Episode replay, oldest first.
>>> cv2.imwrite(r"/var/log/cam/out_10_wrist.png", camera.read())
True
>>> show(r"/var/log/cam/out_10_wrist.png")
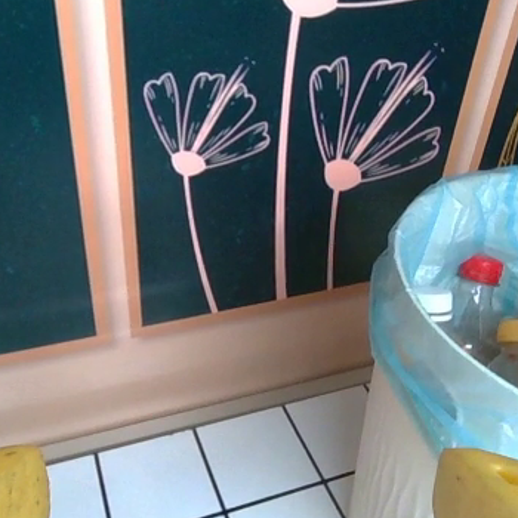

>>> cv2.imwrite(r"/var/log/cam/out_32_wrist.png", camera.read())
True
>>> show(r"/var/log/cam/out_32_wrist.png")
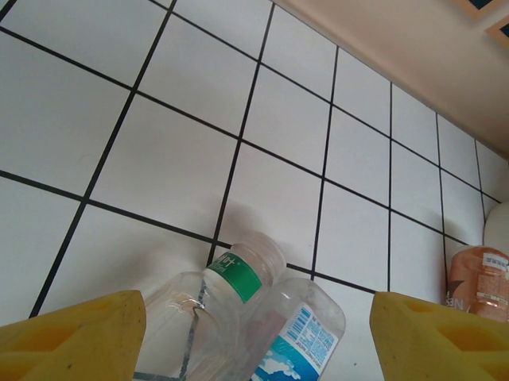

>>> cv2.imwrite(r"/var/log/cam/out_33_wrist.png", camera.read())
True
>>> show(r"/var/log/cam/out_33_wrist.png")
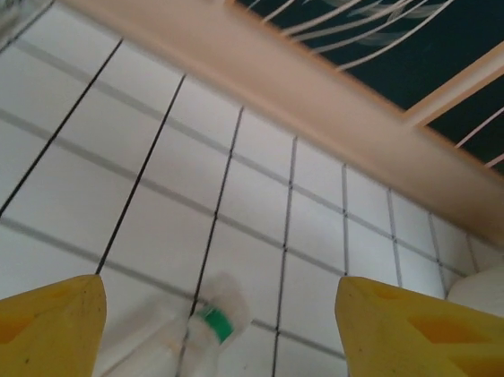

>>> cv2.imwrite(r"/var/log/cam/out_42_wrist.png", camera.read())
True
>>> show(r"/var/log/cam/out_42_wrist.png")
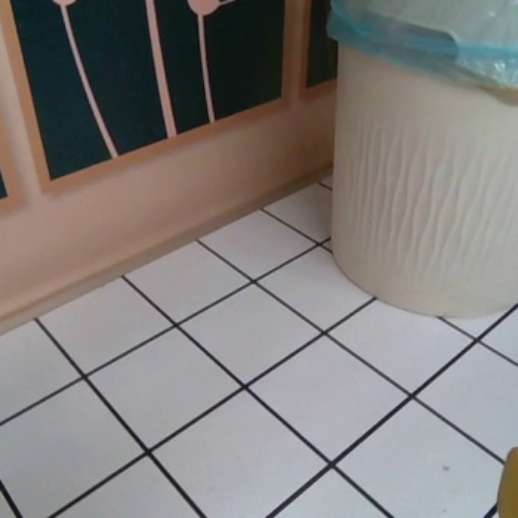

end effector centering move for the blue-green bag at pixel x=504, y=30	16.9 centimetres right and 4.0 centimetres up
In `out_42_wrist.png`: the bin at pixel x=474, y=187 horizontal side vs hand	right
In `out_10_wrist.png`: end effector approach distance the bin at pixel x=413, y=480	18.9 centimetres
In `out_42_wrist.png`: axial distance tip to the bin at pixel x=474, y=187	36.9 centimetres
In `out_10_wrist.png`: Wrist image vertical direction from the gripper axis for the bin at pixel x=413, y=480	down
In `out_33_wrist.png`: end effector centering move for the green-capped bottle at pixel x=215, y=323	0.2 centimetres left and 18.4 centimetres down
